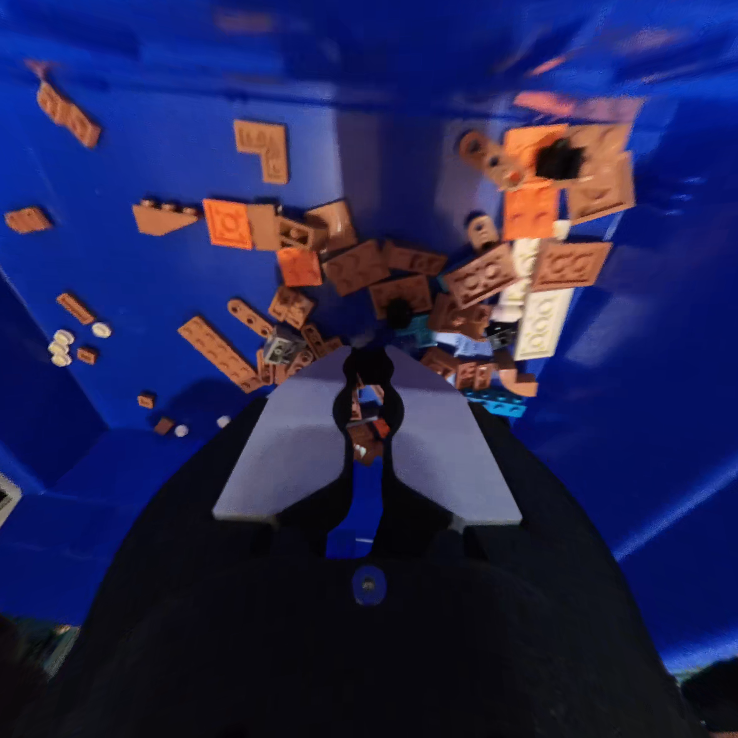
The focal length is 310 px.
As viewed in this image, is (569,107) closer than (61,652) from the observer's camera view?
Yes

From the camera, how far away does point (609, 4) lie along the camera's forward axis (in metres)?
0.031

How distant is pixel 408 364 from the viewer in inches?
4.49

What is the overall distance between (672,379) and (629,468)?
3.1cm

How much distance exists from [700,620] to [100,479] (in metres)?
0.271

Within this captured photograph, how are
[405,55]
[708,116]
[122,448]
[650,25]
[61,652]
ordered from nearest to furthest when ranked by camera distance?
[650,25], [405,55], [708,116], [122,448], [61,652]

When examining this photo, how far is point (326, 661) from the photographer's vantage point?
42 mm

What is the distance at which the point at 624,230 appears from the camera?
10.4cm

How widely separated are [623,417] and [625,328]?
2.9 cm

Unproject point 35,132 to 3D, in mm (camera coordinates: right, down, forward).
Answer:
(-118, -84, 110)

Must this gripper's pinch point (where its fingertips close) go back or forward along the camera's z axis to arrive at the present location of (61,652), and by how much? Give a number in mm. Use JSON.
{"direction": "forward", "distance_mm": 957}

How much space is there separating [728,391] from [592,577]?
5.8cm

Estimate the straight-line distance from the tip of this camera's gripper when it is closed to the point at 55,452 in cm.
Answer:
19.8

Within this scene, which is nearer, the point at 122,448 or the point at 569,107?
the point at 569,107

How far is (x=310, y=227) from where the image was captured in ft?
0.355

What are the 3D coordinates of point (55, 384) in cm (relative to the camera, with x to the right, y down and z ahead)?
(-17.9, 0.9, 17.7)

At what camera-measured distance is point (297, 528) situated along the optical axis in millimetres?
61

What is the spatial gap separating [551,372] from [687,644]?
0.301 feet

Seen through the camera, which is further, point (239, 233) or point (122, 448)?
point (122, 448)

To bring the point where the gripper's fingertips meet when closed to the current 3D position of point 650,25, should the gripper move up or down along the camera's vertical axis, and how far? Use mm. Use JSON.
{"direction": "up", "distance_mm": 30}

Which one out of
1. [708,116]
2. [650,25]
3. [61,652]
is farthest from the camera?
[61,652]

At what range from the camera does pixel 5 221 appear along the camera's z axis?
0.131m

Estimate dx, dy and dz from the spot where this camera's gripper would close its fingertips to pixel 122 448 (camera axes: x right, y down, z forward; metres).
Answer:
(-0.162, 0.061, 0.060)

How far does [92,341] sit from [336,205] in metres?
0.155

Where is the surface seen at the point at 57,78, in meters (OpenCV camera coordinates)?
(-0.099, -0.093, 0.099)

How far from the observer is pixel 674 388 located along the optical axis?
86 mm

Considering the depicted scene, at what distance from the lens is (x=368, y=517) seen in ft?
0.596
